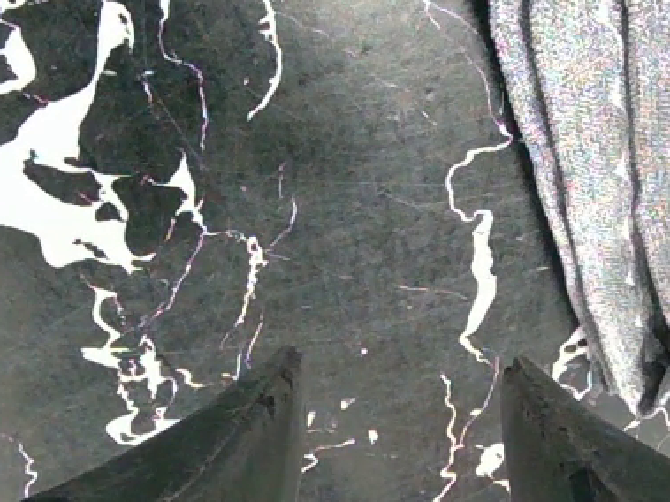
Of point (285, 479) and point (225, 99), which lies nearer to the camera? Use a full sentence. For point (285, 479) versus point (225, 99), closer to the camera is point (285, 479).
Judging from the image, how far is point (117, 333) from point (225, 99)? Roughly is fine. Use a full sentence. The real-world distance between point (117, 333) and point (225, 99) is approximately 63 millimetres.
For this image, determine the depth of point (545, 140). Roughly is fine. Use a full sentence. The range from the camera to point (545, 140) is 174 millimetres.
